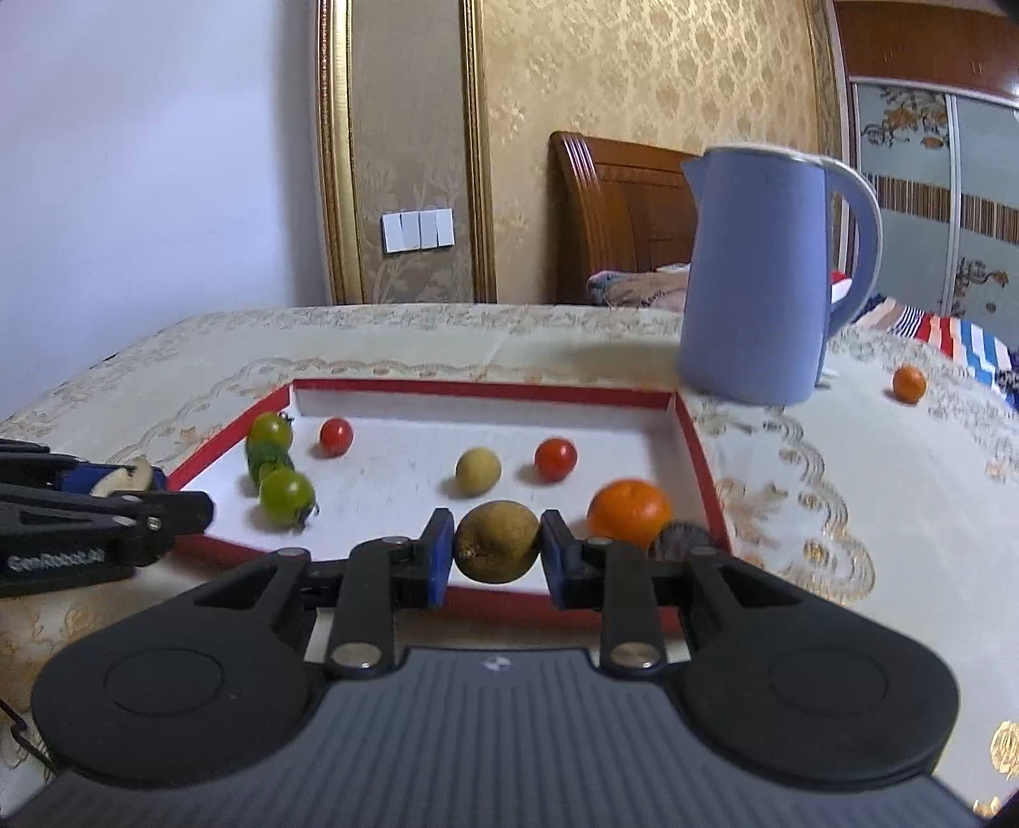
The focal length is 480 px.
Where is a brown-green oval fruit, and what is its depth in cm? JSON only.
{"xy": [493, 547], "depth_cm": 12.9}
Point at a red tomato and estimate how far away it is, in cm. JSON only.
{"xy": [557, 455], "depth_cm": 28.6}
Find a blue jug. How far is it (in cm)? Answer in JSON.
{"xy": [758, 317], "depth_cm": 36.3}
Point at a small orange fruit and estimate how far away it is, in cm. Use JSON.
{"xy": [904, 381], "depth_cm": 36.4}
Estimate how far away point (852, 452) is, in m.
0.30
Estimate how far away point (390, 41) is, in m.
0.84
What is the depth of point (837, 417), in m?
0.35
